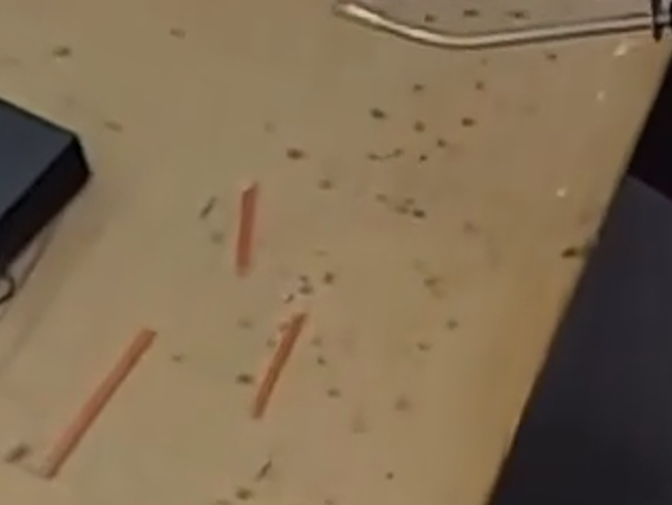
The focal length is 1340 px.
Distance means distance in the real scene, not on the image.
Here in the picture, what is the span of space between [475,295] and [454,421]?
39 mm

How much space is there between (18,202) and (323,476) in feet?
0.366

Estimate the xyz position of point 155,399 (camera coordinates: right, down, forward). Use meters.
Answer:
(-0.045, 0.037, 0.339)

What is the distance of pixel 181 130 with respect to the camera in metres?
0.389

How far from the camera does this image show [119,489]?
32.5 centimetres

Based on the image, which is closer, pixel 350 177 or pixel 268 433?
pixel 268 433

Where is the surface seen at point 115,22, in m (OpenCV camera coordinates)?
(-0.067, -0.070, 0.416)

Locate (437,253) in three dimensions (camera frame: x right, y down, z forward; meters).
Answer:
(0.028, 0.000, 0.363)

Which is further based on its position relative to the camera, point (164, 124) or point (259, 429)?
point (164, 124)

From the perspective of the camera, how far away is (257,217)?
37.3 centimetres

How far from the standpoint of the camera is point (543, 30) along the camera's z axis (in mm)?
315

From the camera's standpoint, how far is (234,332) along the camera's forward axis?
1.156ft

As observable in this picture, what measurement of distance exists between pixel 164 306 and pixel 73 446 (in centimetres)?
4.5

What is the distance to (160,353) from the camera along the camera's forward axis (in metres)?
0.347

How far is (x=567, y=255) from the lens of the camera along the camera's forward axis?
0.360 m

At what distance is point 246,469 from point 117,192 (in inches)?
3.73

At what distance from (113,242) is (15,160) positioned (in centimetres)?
3.3

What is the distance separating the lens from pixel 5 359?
0.347m

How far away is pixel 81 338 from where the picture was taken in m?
0.348

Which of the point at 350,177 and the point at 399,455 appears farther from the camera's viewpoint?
the point at 350,177
